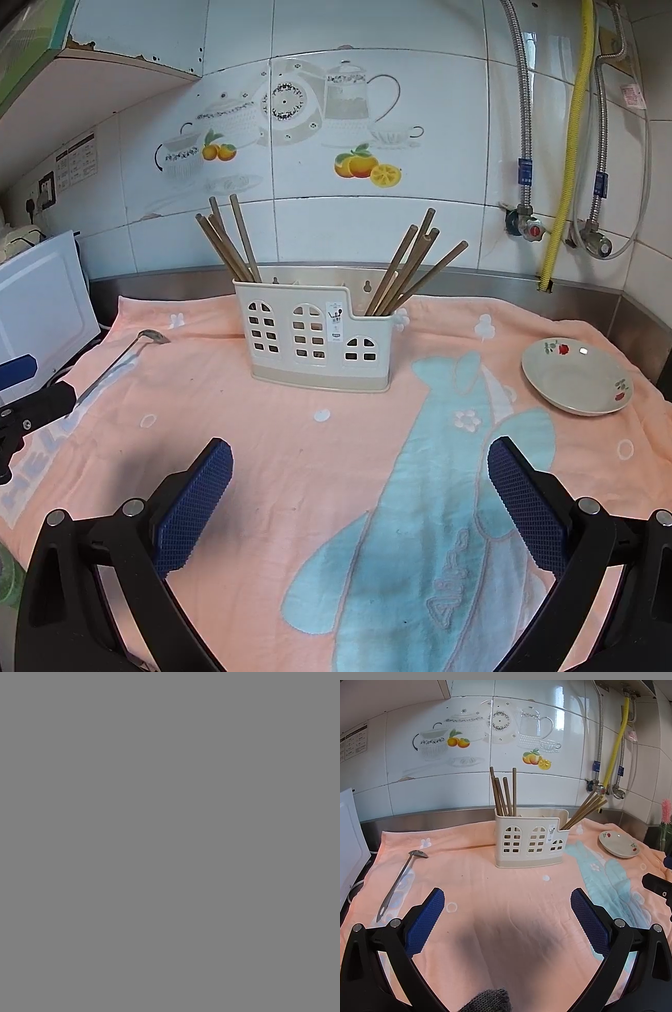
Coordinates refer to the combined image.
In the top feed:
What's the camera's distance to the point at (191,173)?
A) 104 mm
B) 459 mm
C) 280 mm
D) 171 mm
B) 459 mm

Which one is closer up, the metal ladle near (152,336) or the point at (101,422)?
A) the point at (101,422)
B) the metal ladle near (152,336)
A) the point at (101,422)

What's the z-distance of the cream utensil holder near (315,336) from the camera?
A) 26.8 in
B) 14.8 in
B) 14.8 in

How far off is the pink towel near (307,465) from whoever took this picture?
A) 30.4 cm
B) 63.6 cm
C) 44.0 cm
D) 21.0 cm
A) 30.4 cm

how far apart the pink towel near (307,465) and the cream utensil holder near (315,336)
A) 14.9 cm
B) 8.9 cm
A) 14.9 cm

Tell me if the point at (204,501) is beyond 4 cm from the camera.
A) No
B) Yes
B) Yes

